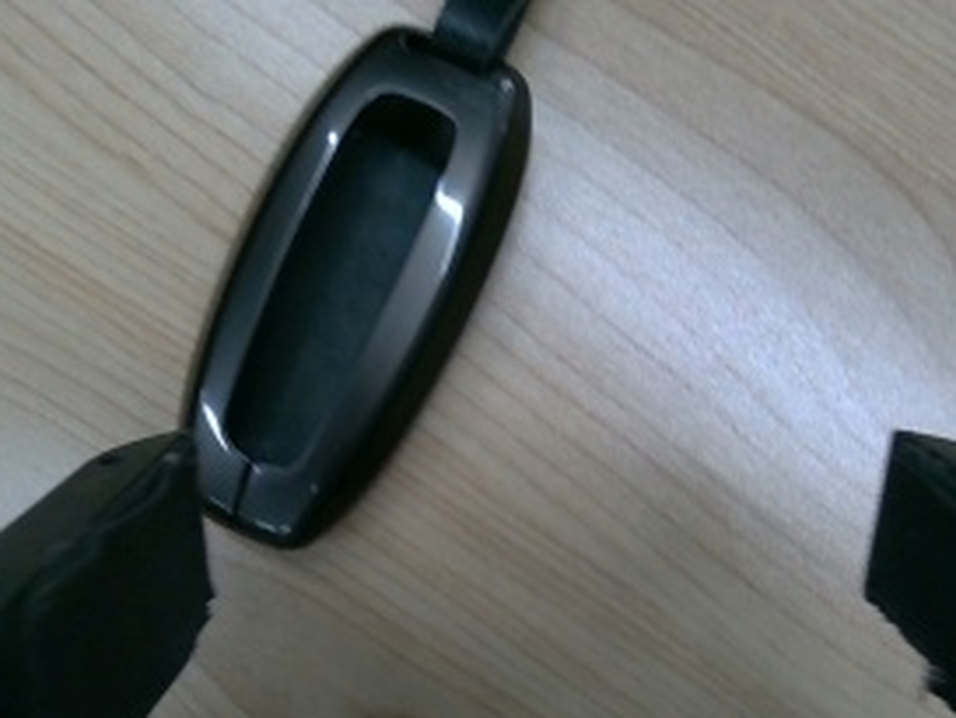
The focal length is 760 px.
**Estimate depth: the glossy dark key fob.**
roughly 12.4 cm

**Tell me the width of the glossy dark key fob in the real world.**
roughly 3.7 cm

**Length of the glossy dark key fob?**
roughly 8.6 cm

